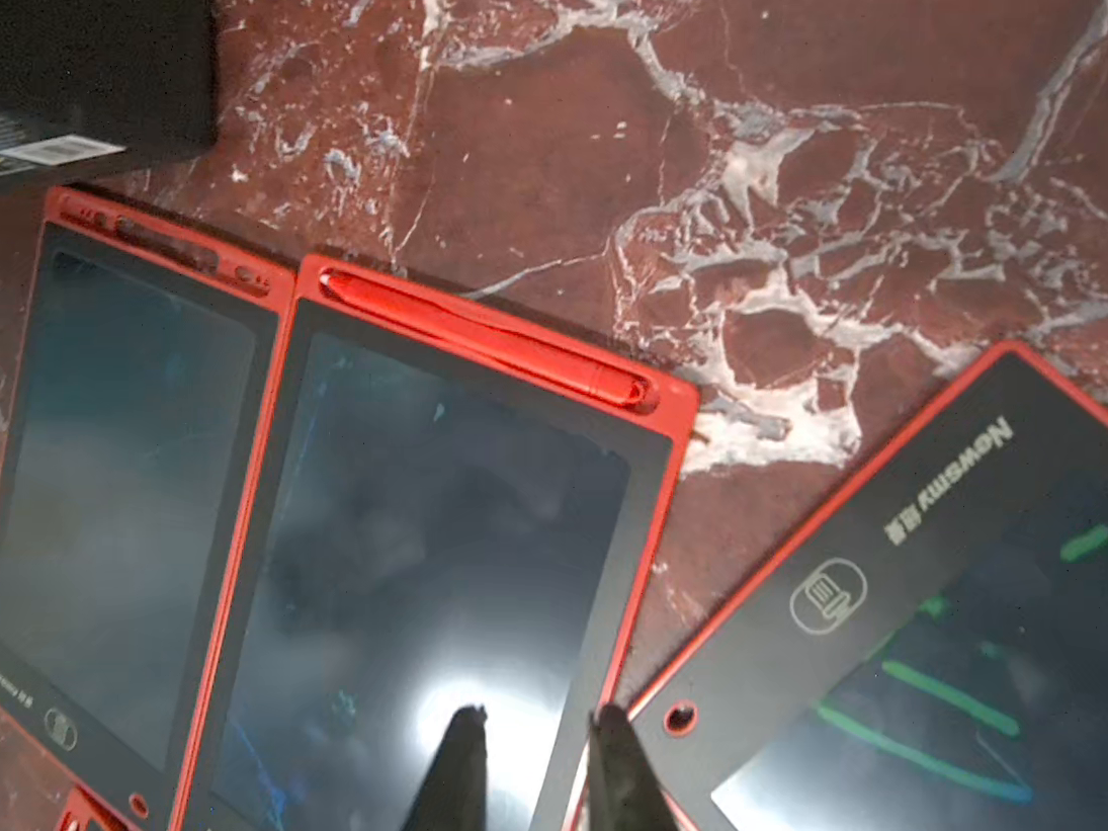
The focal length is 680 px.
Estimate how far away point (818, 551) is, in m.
0.175
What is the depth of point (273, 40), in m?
0.251
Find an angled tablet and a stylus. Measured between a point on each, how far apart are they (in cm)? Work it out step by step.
Angled tablet: pixel (155, 325), depth ~ 27.1 cm
Stylus: pixel (539, 358), depth ~ 20.7 cm
Offset across the image ~ 15.3 cm
Depth offset = 27.1 - 20.7 = 6.4 cm
Total distance = sqrt(offset across the image**2 + depth offset**2) = sqrt(15.3**2 + 6.4**2) = 16.6 cm
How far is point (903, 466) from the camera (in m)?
0.167
